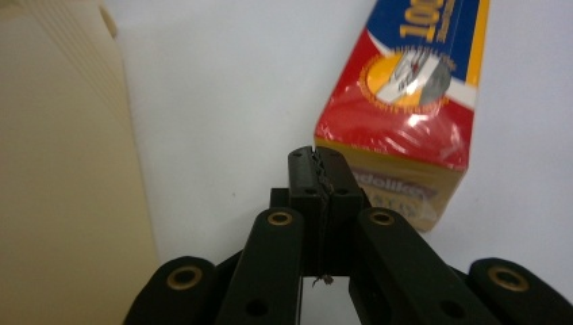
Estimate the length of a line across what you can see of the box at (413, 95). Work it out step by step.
Actual size ~ 5.3 cm
Opposite edges: (348, 63), (471, 124)
Apparent size = sqrt((471 - 348)**2 + (124 - 63)**2) = 137 px
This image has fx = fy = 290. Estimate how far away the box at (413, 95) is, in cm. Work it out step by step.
Depth = focal length * actual size / apparent size = 290 * 5.3 / 137 = 11.2 cm
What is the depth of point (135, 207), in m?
0.152
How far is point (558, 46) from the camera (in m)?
0.183
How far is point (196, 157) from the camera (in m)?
0.181
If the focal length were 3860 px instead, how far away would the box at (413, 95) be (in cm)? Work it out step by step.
Depth = focal length * actual size / apparent size = 3860 * 5.3 / 137 = 149.3 cm
